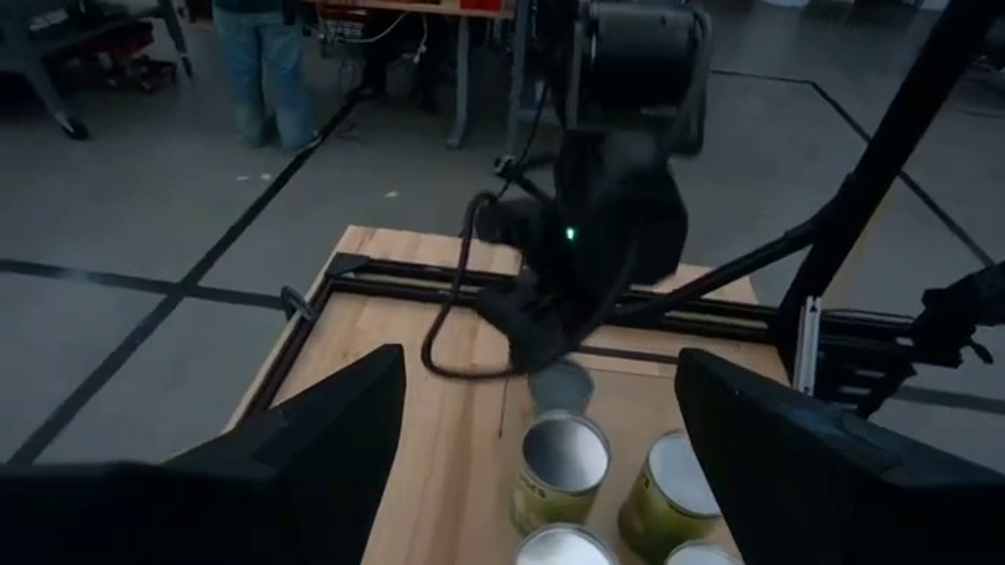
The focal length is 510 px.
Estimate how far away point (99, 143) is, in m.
2.839
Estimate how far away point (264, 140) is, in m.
2.936
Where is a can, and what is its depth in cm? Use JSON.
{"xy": [562, 446], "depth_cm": 37.7}
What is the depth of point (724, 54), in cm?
467.9
